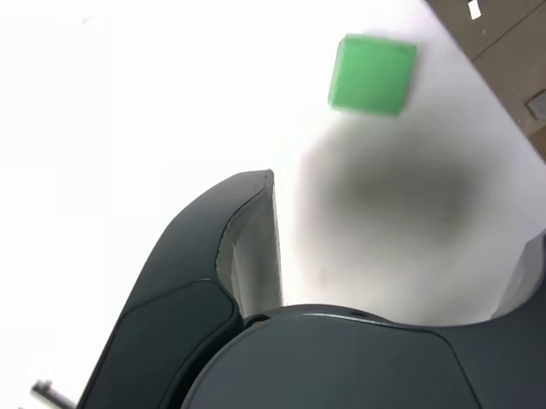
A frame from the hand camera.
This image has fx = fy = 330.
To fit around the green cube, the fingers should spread 4 cm.
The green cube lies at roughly 19 cm from the camera.
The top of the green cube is 3 cm above the table.
